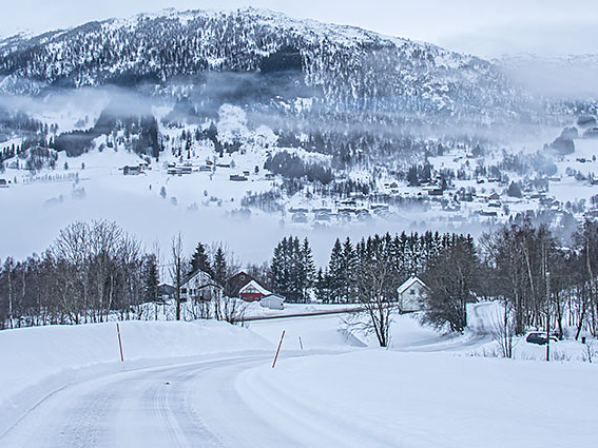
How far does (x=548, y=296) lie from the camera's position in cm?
6950

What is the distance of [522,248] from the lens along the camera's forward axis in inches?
2580

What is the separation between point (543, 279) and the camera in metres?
70.1

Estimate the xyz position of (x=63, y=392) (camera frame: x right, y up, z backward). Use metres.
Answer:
(-6.17, -4.39, -21.05)

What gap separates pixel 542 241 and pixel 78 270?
138ft

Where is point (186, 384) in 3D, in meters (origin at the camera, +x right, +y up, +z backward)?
(-3.30, -4.63, -23.45)

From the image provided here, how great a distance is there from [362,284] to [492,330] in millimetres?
12830

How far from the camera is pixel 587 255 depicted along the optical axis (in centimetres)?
7426

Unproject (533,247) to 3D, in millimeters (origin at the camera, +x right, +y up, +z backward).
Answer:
(20531, -1968, -70635)

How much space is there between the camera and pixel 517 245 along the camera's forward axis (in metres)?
66.3

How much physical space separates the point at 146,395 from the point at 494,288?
2536 inches

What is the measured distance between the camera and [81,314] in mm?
75118

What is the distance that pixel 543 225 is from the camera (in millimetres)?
78387

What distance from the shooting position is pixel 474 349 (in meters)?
62.6

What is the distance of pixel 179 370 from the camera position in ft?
100
